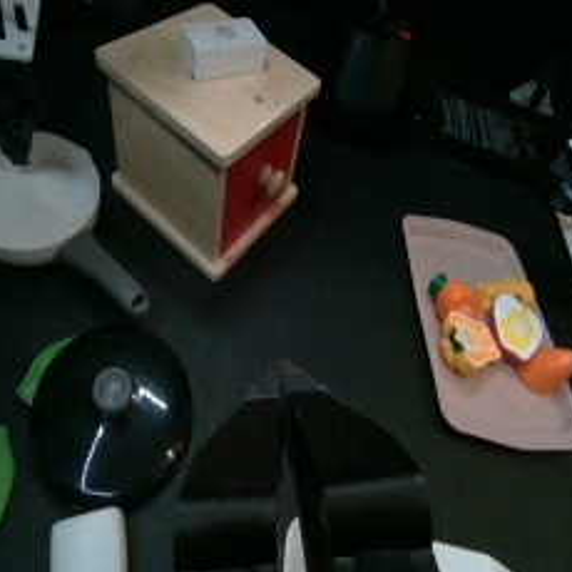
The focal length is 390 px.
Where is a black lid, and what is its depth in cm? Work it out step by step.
Location: (110, 411)
Endpoints: (33, 416), (190, 416)
Size in the image = 190 - 33 = 157 px
Physical size: about 11.4 cm
Distance = focal length * physical size / size in the image = 390 * 11.4 / 157 = 28.3 cm
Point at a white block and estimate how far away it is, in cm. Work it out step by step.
Location: (215, 43)
Endpoints: (182, 52), (266, 45)
Size in the image = sqrt((266 - 182)^2 + (52 - 45)^2) = 84 px
Physical size: about 8.2 cm
Distance = focal length * physical size / size in the image = 390 * 8.2 / 84 = 38.1 cm
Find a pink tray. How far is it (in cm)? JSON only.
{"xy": [491, 411], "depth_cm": 39.1}
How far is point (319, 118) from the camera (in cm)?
56.9
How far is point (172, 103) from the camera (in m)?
0.344
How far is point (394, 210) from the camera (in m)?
0.513
